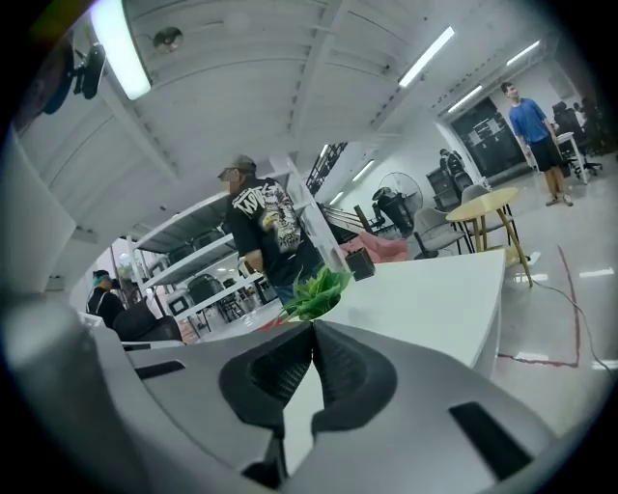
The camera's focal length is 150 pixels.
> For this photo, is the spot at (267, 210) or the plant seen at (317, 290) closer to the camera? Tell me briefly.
The nearer one is the plant seen at (317, 290).
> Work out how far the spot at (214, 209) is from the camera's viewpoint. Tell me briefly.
Somewhere near 141.9 centimeters.
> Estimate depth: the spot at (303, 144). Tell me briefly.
Roughly 229.9 centimeters from the viewpoint.
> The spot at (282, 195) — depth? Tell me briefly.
I'd say 80.9 centimeters.
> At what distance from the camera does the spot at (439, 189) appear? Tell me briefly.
Somewhere near 289.5 centimeters.
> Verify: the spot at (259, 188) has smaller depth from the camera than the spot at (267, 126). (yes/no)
Yes
